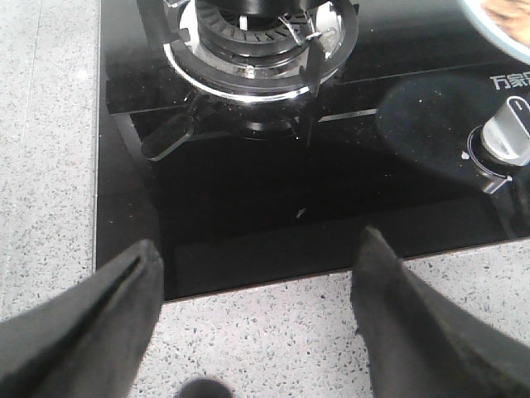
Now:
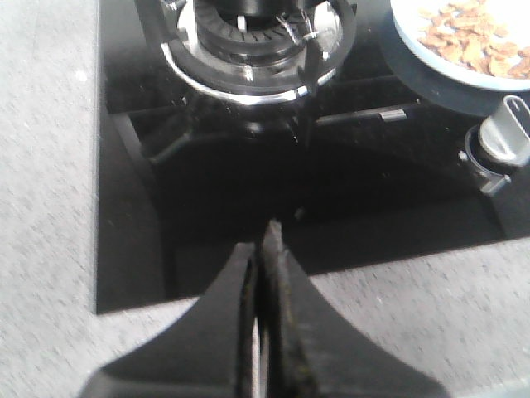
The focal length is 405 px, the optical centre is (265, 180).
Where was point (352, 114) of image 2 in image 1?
[354, 113]
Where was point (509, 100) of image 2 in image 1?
[512, 101]
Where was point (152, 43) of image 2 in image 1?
[154, 43]
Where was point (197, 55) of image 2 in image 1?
[199, 55]
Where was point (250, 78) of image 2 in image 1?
[252, 78]
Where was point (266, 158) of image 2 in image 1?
[267, 158]
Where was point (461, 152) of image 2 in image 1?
[464, 153]
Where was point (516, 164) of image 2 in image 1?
[518, 165]
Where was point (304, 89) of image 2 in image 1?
[306, 89]
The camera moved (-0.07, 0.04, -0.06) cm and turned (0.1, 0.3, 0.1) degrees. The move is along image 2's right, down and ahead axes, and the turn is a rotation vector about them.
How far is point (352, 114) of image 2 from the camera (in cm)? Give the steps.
Same point in image 1: (354, 113)
Lens distortion: small
Corrected for the turn = (354, 113) rotated by (-0.1, -0.3, -0.1) degrees = (352, 114)
Parallax in x = 352 - 352 = 0 px, too small to triangulate
Estimated depth ≈ 34.9 cm
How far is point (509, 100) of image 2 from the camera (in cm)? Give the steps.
Same point in image 1: (512, 101)
Lens distortion: small
Corrected for the turn = (512, 101) rotated by (-0.1, -0.3, -0.1) degrees = (509, 102)
Parallax in y = 102 - 100 = 2 px, too small to triangulate
Estimated depth ≈ 30.9 cm
